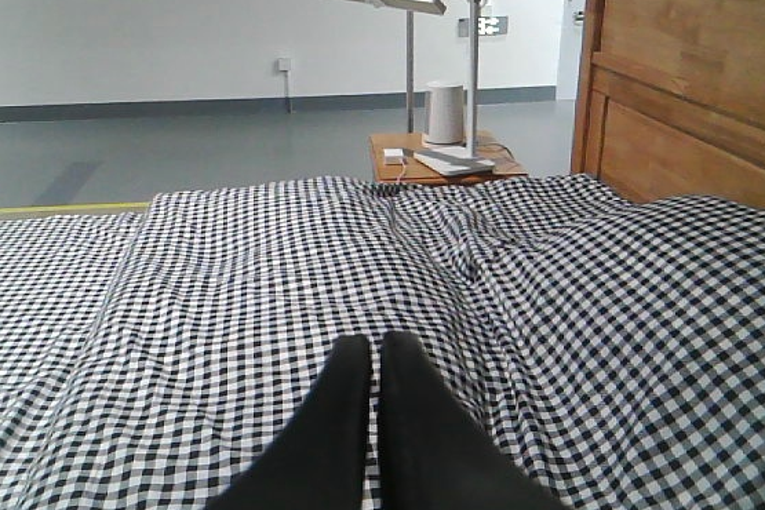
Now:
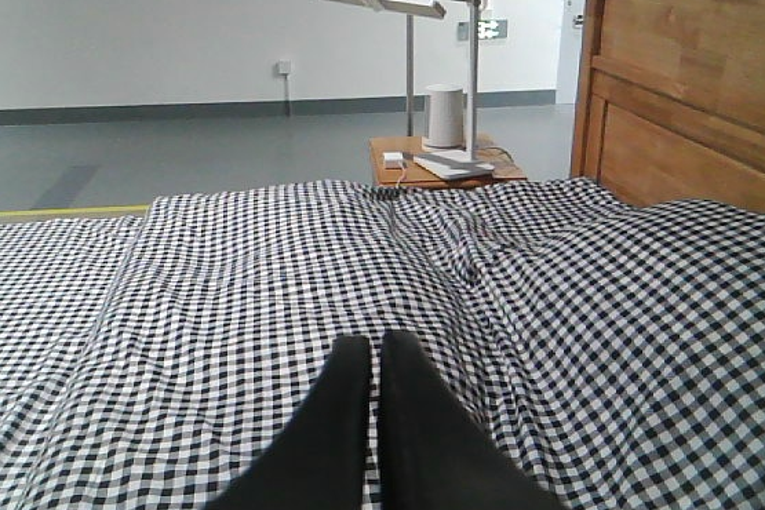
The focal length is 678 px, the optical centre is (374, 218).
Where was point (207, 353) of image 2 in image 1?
[208, 349]
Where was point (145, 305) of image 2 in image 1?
[145, 301]
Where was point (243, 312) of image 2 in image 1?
[243, 308]
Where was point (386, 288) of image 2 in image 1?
[387, 284]
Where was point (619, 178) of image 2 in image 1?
[619, 174]
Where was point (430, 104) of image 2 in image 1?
[431, 100]
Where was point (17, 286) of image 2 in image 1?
[17, 282]
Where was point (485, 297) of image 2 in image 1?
[486, 292]
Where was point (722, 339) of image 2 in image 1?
[723, 335]
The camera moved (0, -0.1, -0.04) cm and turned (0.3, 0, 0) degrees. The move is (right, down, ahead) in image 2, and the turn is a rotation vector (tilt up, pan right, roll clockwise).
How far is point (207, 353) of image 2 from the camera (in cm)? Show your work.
Same point in image 1: (208, 349)
Lens distortion: small
Without the rotation = (208, 349) rotated by (-0.3, 0, 0) degrees = (208, 353)
Parallax in x = 208 - 207 = 1 px, too small to triangulate
Depth by eye ≈ 86.9 cm
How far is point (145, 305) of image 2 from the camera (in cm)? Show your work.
Same point in image 1: (145, 301)
Lens distortion: small
Without the rotation = (145, 301) rotated by (-0.3, 0, 0) degrees = (145, 305)
Parallax in x = 145 - 145 = 0 px, too small to triangulate
Depth by eye ≈ 101.2 cm
